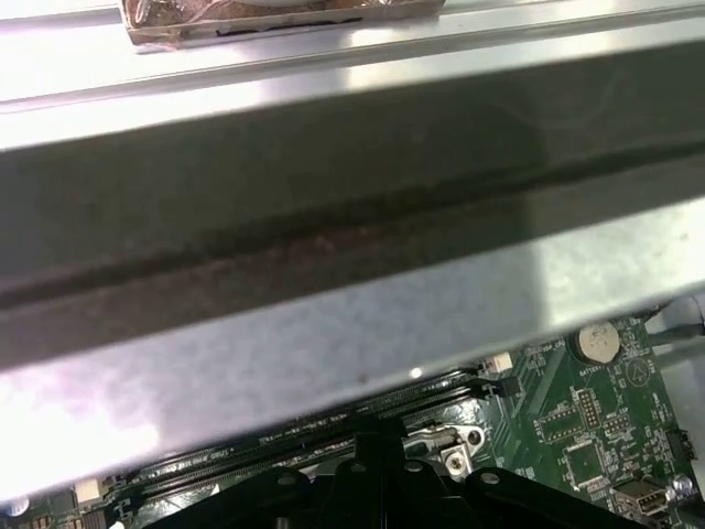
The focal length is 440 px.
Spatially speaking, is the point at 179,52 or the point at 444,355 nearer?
the point at 444,355

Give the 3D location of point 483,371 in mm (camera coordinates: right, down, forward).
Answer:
(52, 41, 174)

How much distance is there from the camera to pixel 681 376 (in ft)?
0.72

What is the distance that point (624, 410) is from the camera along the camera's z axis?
19.5 centimetres

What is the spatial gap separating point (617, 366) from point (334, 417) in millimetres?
132

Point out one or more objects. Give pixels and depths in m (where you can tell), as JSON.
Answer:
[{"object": "computer case", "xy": [331, 364]}, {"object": "battery", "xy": [596, 343], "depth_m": 0.190}]

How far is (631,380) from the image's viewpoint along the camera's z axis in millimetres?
197

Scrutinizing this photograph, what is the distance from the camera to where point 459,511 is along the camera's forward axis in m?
0.09

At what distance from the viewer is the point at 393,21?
224 millimetres

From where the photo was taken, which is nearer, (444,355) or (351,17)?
(444,355)

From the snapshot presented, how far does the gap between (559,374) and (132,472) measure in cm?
17.6

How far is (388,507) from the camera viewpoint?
110mm

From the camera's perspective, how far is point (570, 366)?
19.3cm

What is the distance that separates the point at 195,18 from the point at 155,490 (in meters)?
0.20

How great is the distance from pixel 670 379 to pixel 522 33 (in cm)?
19.4

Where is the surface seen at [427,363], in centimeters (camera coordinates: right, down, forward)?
(2.2, 2.7, 12.6)

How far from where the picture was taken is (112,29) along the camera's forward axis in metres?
0.20
